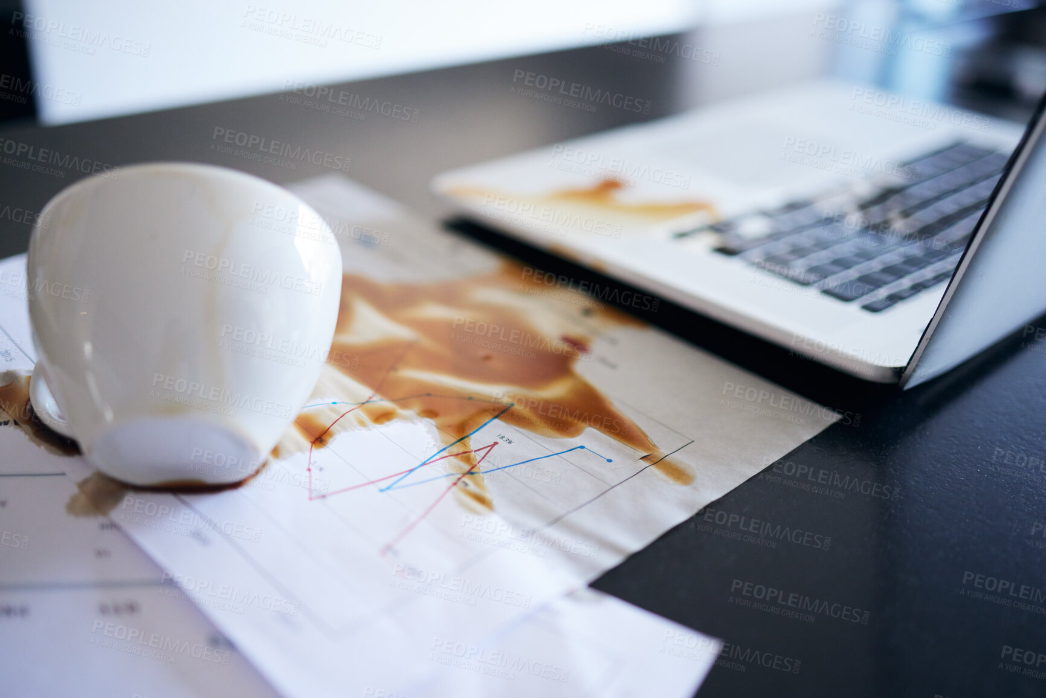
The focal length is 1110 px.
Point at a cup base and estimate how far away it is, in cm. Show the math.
Location: (174, 454)
Endpoints: (85, 454), (264, 458)
Size in pixels = √((264 - 85)² + (458 - 454)²) = 179 px
Actual size ≈ 5.1 cm
Depth = focal length · actual size / size in pixels = 1110 · 5.1 / 179 = 31.6 cm
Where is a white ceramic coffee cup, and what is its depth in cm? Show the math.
Location: (178, 319)
Endpoints: (134, 483), (219, 168)
Size in pixels = √((219 - 134)² + (483 - 168)²) = 326 px
Actual size ≈ 8.9 cm
Depth = focal length · actual size / size in pixels = 1110 · 8.9 / 326 = 30.3 cm
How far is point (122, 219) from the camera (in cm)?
29.9
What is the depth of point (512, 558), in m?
0.319
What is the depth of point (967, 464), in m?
0.373
